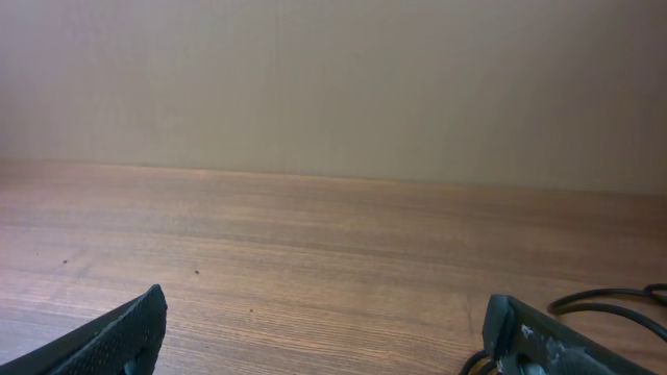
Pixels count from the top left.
Q: Out of the point at (16, 258) and the point at (80, 36), which is closer in? Tell me briefly.
A: The point at (16, 258), by the look of it.
Q: Kindly provide the distance between the point at (80, 36) and the point at (16, 258). Measure in mm. Tell me briefly.
A: Roughly 422 millimeters.
Q: Which one is more in the foreground, the point at (636, 203) or the point at (82, 164)? Tell me briefly.
A: Going with the point at (636, 203).
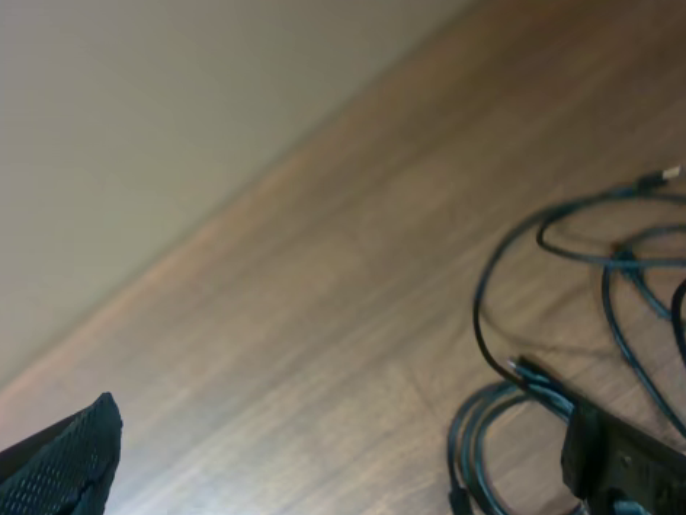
Q: Out of the point at (382, 195) and the point at (624, 176), which is closer in? Tell me briefly.
A: The point at (624, 176), by the look of it.
Q: Kindly provide the distance between the point at (188, 237) and the point at (503, 329). Measure in mm. Tell me briefly.
A: Roughly 383 millimeters.
Q: Which one is more in the foreground, the point at (503, 329) or the point at (380, 198)? Tell me briefly.
A: Going with the point at (503, 329).
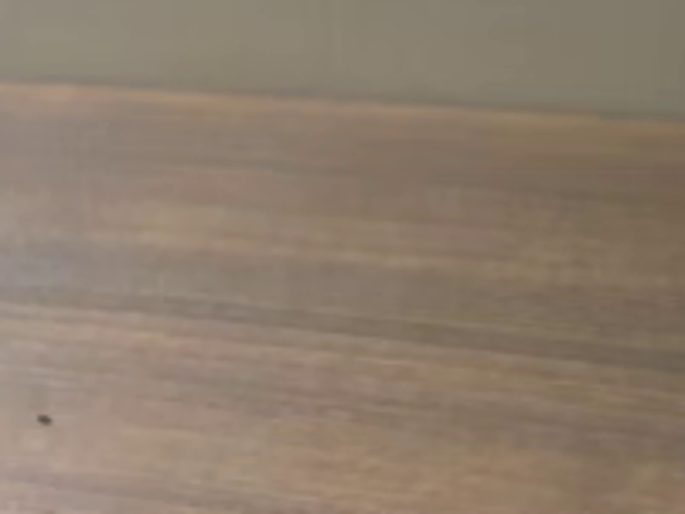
Q: Out of the point at (233, 124) and the point at (444, 382), which is closer in? Tell me briefly.
A: The point at (444, 382), by the look of it.
Q: Kindly provide the distance between the point at (250, 25) and the point at (427, 389). Measure in mm. Tell me briefly.
A: Roughly 315 millimeters.
Q: Which one is more in the foreground, the point at (427, 389) or the point at (8, 120)? Tell me briefly.
A: Going with the point at (427, 389).
